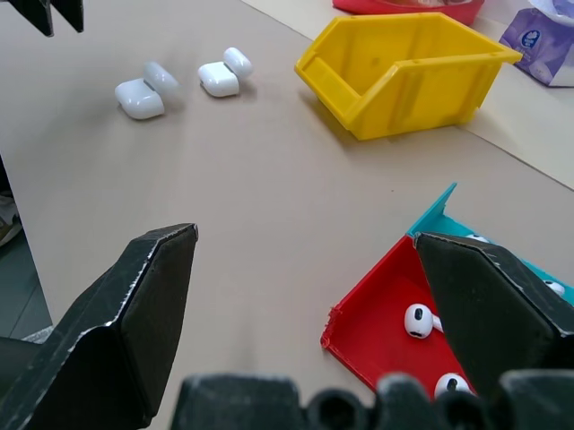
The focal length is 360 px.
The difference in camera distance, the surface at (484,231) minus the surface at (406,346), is 72 millimeters.
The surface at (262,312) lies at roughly 200 millimeters from the camera.
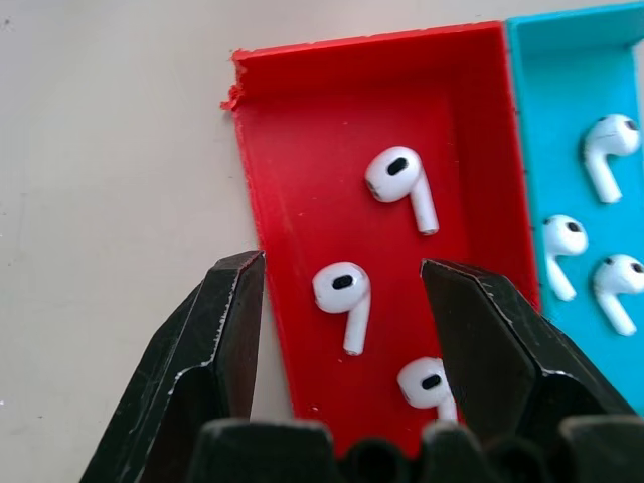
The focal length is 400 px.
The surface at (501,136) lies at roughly 111 millimeters from the camera.
